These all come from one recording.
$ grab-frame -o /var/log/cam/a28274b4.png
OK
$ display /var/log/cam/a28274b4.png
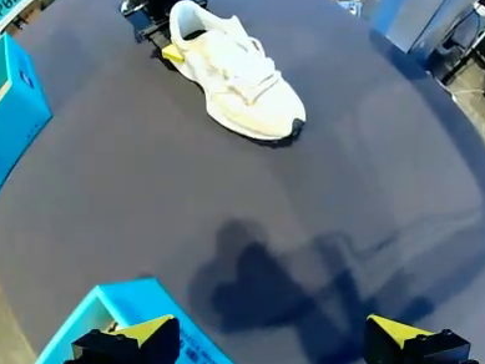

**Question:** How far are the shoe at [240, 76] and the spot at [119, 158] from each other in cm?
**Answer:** 23.1

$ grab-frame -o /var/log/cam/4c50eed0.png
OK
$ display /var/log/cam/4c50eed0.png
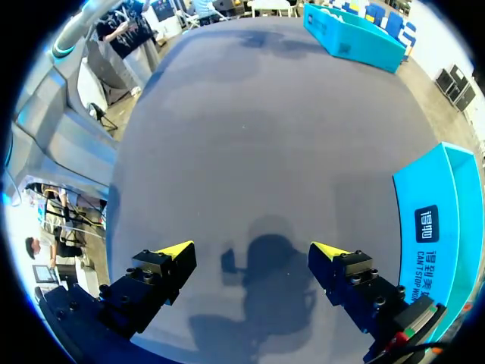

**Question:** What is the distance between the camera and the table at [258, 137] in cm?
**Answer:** 27.0

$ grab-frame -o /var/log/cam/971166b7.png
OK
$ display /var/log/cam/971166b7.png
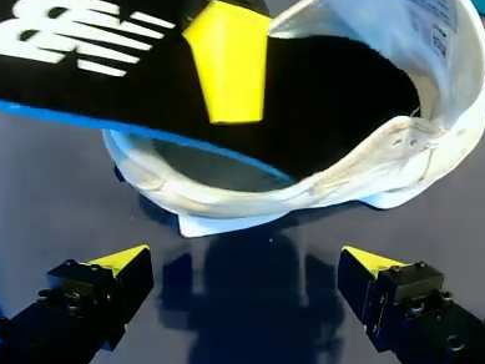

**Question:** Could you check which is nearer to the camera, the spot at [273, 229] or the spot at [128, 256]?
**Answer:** spot at [128, 256]

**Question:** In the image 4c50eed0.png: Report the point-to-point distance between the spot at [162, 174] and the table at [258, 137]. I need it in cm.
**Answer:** 19.4

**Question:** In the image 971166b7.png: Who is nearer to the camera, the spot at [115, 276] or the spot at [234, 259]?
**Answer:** spot at [115, 276]

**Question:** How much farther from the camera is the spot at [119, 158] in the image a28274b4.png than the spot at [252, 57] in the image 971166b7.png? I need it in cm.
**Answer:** 32.2

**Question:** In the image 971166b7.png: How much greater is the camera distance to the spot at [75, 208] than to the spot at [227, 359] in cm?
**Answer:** 2.8

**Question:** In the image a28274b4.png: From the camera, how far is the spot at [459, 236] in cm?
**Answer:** 33.3

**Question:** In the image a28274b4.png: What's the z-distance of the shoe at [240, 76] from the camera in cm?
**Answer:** 32.5

